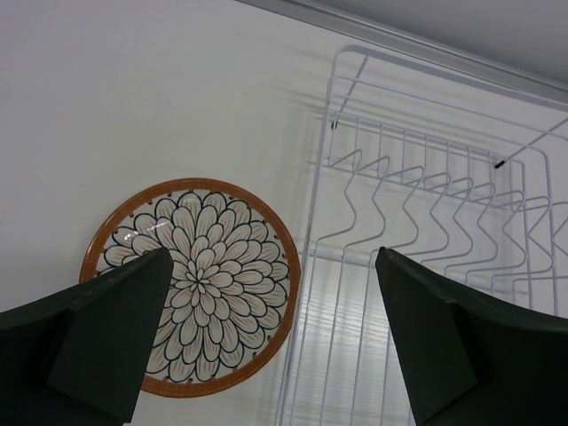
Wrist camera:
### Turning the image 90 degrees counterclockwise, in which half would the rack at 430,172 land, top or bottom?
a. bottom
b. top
b. top

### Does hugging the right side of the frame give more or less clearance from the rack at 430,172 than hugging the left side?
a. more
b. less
b. less

